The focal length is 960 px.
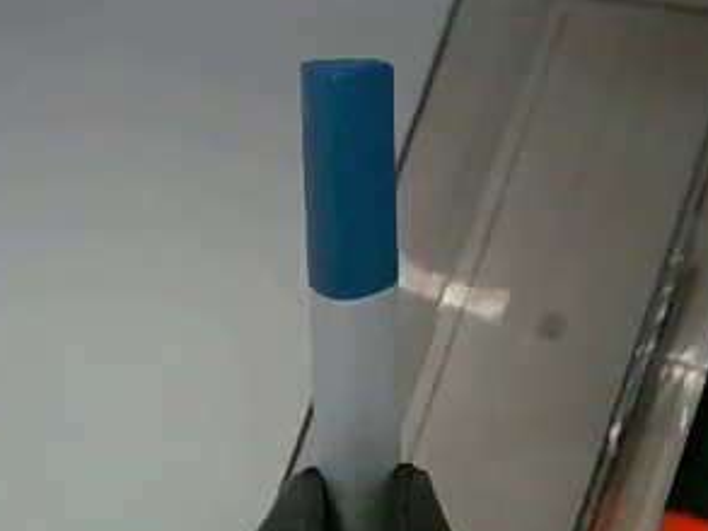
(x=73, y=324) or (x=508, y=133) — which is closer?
(x=508, y=133)

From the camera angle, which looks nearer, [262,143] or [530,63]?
[530,63]

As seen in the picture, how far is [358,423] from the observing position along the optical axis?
12.9cm

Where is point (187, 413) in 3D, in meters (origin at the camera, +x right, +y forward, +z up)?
(-0.058, 0.334, -0.052)

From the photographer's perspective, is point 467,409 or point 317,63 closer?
point 317,63

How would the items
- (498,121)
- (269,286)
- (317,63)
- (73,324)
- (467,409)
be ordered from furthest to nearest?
(73,324) > (269,286) > (498,121) > (467,409) > (317,63)

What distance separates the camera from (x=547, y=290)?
0.295 metres

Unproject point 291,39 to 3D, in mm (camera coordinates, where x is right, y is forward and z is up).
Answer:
(-23, 363, 82)

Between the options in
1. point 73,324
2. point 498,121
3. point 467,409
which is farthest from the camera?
point 73,324

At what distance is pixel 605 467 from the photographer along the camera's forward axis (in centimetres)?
21.4

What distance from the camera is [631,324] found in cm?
28.1

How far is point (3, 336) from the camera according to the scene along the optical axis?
0.378 meters

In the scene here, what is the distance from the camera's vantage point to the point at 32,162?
1.302 feet

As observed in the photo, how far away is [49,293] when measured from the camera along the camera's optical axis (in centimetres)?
37.4

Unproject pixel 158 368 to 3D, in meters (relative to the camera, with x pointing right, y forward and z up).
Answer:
(-0.070, 0.344, -0.037)

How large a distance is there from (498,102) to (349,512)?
0.692 feet

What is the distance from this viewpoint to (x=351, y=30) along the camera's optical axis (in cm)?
35.3

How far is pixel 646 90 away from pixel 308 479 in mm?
211

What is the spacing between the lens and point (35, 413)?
361mm

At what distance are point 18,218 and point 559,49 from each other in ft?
0.724

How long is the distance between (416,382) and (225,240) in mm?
92

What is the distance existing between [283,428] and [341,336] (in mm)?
197
